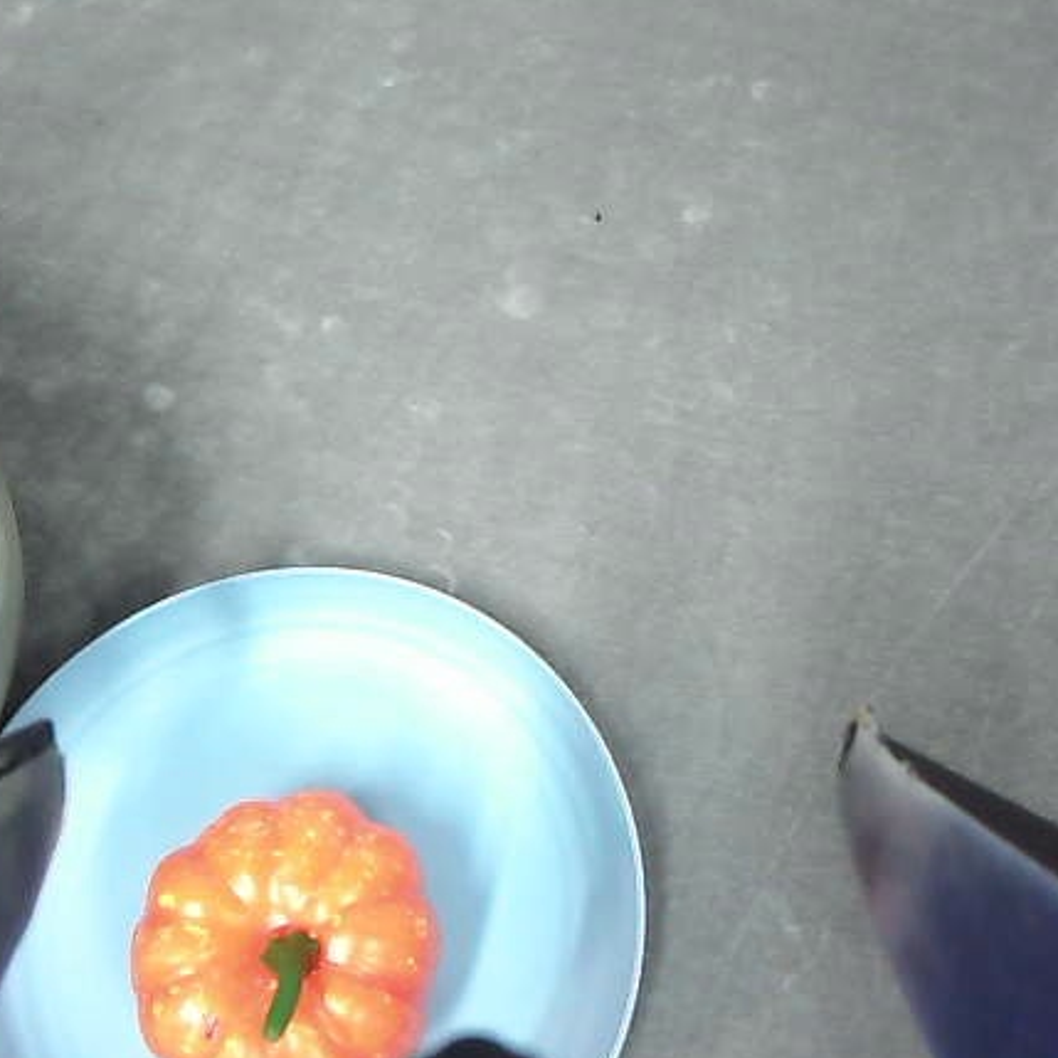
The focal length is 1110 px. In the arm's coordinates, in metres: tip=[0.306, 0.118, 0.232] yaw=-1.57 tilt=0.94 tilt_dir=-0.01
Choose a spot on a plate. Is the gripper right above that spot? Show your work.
Plate: at (388, 689)
Spot straight below the gripper: (432, 1036)
Error right in the picture ≈ -0.017 m
Error up in the picture ≈ 0.101 m
Picture right, in the arm's axes = (cos(yaw), sin(yaw)) = (cos(-1.57), sin(-1.57)) = (0.001, -1.000)
Picture up, in the arm's axes = (-sin(yaw), cos(yaw)) = (1.000, 0.001)
Move = error right * picture right + error up * picture up = -0.017 * (0.001, -1.000) + 0.101 * (1.000, 0.001) = (0.101, 0.017) m
Goal = tip + move = (0.306, 0.118) + (0.101, 0.017) = (0.407, 0.135) m
Length of the move = sqrt(0.101^2 + 0.017^2) = 0.102 m
Lined up (within 0.02 m)? 0.102 >= 0.02, so no
